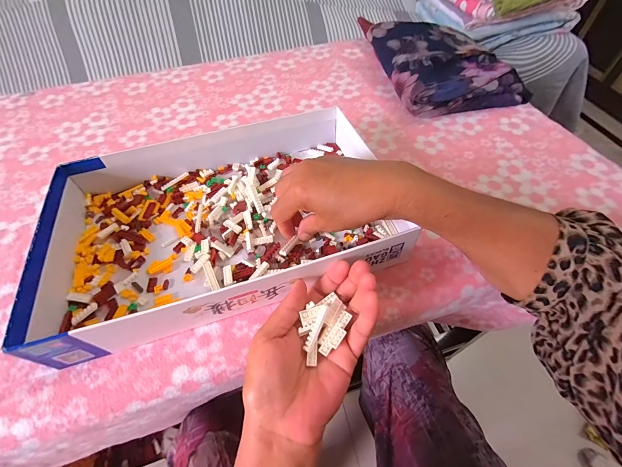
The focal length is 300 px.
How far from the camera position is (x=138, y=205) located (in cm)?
36.9

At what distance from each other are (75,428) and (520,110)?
702 millimetres

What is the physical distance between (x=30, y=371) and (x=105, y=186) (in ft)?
0.723

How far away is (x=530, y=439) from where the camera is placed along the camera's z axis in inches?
30.01

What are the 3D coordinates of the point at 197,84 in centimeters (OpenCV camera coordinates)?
(-22.1, -29.0, 57.5)

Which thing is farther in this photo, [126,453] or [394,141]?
[126,453]

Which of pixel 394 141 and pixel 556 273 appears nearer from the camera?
pixel 556 273

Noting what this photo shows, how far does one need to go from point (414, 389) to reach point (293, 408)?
1.045 feet

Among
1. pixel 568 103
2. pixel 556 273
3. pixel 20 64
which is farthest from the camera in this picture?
pixel 568 103

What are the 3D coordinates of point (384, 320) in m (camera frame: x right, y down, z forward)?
(0.074, 0.087, 0.297)

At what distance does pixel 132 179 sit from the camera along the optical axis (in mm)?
390

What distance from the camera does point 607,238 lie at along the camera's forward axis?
0.250 meters

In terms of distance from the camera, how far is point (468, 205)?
253 mm

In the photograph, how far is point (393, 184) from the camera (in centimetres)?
23.9

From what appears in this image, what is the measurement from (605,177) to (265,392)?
0.496 m

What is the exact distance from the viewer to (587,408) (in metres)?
0.261

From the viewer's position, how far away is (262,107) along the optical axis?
524mm

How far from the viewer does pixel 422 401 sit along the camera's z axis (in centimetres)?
44.5

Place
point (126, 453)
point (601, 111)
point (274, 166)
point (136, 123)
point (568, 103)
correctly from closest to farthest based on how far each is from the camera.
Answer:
1. point (274, 166)
2. point (136, 123)
3. point (126, 453)
4. point (568, 103)
5. point (601, 111)

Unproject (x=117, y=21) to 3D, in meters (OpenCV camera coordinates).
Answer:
(-0.607, -0.664, 0.923)

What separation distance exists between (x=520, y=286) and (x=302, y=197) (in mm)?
215

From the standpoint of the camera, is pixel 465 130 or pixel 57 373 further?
pixel 465 130

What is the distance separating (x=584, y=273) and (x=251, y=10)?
1.167m
